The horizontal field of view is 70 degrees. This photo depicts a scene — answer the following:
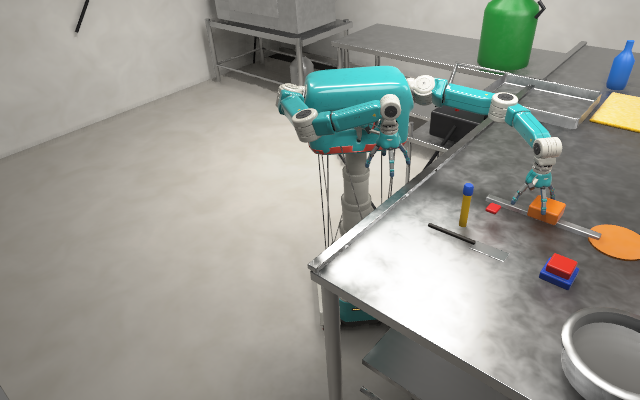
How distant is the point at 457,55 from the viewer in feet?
10.966

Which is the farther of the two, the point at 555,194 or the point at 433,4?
the point at 433,4

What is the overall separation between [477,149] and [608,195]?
1.827ft

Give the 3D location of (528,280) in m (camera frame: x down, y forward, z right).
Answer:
(0.250, 1.415, 0.648)

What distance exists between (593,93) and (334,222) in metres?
1.709

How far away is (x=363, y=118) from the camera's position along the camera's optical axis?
149.0 cm

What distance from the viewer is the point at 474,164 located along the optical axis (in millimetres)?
1986

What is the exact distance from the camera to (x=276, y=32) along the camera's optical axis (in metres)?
4.578

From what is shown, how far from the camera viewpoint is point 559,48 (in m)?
4.038

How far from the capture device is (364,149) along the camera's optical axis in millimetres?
1917

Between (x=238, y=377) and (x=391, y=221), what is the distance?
1.154 metres

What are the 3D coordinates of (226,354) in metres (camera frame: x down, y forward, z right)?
(0.790, 2.329, -0.478)

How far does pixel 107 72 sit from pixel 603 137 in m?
4.436

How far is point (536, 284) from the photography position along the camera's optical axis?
4.593ft

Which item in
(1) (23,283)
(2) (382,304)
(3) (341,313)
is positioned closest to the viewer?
(2) (382,304)

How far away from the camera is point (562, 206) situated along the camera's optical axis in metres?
1.598

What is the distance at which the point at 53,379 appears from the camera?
7.418 feet

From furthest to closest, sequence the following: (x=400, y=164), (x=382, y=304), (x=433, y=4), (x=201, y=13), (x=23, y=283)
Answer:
(x=201, y=13), (x=433, y=4), (x=400, y=164), (x=23, y=283), (x=382, y=304)

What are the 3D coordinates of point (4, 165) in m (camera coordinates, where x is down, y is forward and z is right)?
(-0.310, 4.095, -2.836)

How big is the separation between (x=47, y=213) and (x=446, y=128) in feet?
9.685

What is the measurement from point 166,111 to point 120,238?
7.047 ft

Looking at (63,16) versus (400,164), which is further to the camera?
(63,16)

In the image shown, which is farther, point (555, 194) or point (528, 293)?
point (555, 194)
